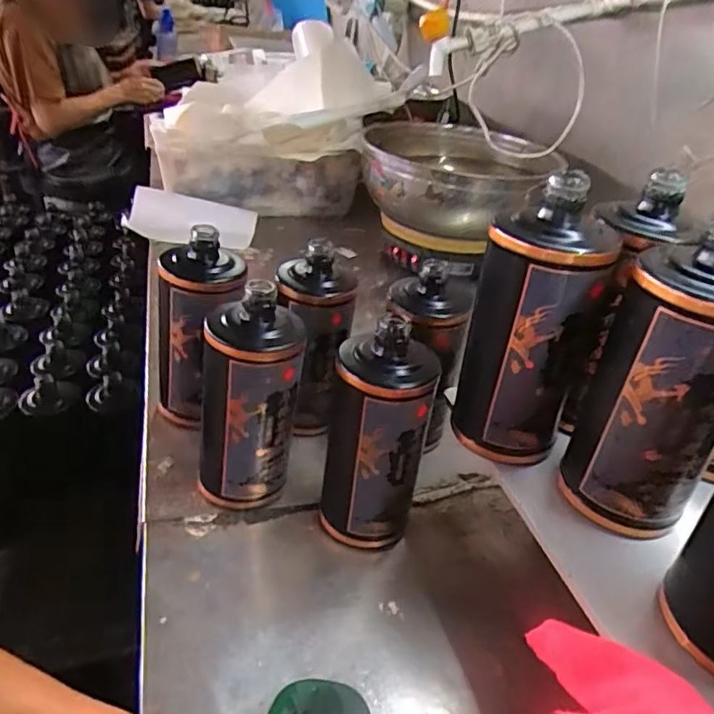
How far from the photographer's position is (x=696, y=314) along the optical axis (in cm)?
29.5

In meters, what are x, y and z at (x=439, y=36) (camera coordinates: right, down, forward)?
(0.113, -0.438, 0.773)

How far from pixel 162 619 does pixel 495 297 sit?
0.325 meters

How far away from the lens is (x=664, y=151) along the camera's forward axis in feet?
2.540

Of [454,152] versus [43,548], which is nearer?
[43,548]

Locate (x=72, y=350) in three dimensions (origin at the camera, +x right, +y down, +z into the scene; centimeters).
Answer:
(-46.1, -1.0, 91.5)

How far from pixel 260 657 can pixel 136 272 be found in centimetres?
93.7

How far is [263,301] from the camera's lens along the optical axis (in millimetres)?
432

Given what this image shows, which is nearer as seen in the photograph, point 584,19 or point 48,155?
point 584,19

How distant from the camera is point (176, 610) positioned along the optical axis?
1.352 feet

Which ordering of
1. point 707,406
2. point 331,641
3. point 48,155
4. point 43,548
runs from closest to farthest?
point 707,406 < point 331,641 < point 43,548 < point 48,155

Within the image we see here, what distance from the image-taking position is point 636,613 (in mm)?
326

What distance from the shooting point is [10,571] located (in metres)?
0.785

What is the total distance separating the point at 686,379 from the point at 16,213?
1645mm

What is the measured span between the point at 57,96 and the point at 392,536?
1.955 m

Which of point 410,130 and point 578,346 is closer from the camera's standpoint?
point 578,346

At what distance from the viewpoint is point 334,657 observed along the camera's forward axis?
394 millimetres

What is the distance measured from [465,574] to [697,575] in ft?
0.727

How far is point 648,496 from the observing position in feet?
1.128

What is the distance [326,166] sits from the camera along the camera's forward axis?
3.347ft

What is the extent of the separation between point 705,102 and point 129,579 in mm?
1007

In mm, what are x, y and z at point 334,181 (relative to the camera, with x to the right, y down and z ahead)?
(-42, -327, 1049)

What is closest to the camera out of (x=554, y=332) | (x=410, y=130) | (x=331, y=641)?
(x=554, y=332)
